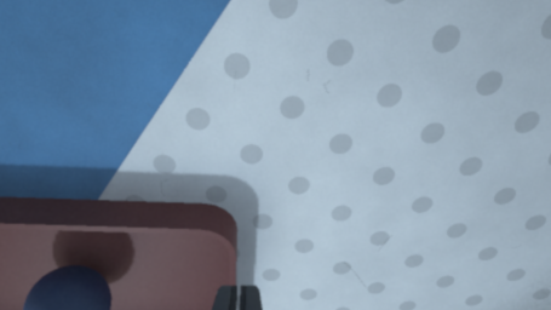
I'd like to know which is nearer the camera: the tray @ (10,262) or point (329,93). point (329,93)
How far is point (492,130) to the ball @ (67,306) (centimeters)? 22
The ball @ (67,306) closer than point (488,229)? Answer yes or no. Yes.
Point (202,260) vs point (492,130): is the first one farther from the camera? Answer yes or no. Yes.
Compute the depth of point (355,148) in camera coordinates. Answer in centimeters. 18
